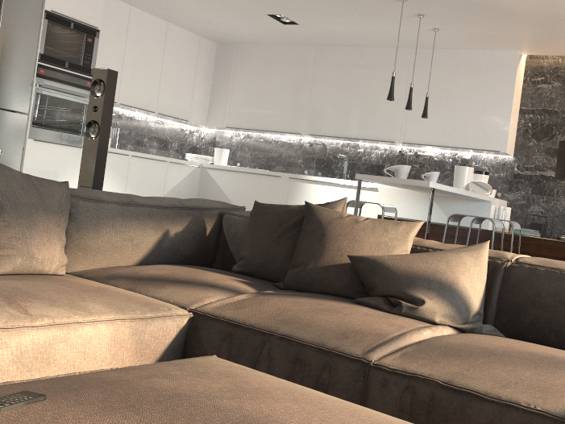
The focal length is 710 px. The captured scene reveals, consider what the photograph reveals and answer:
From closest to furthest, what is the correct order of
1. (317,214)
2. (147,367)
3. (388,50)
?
1. (147,367)
2. (317,214)
3. (388,50)

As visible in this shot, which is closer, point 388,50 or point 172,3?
point 172,3

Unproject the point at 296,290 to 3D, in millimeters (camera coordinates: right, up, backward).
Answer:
(51, -290, -2632)

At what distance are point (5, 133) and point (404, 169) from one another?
3292 millimetres

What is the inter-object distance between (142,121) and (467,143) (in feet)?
12.1

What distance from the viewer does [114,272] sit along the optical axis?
267 cm

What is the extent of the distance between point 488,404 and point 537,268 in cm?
89

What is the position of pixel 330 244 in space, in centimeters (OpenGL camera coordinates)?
(18, -12, -264)

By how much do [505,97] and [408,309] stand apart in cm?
532

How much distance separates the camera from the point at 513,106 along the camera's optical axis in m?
6.99

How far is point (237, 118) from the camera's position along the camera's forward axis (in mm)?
8543

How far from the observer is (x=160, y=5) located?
23.5 feet

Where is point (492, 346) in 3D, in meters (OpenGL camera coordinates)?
(0.58, -0.37, -1.95)

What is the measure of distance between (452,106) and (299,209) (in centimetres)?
477

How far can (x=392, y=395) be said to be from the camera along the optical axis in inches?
69.6

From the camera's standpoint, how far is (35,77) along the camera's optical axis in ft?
20.1

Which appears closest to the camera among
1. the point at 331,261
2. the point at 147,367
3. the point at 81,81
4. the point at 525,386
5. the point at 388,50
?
the point at 147,367

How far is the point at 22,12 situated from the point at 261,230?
4.01m

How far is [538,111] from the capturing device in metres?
7.18

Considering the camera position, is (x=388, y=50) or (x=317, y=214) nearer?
(x=317, y=214)

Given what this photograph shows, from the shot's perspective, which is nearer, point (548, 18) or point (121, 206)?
point (121, 206)

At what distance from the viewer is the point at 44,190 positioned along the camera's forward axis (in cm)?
244

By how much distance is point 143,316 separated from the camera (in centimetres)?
210
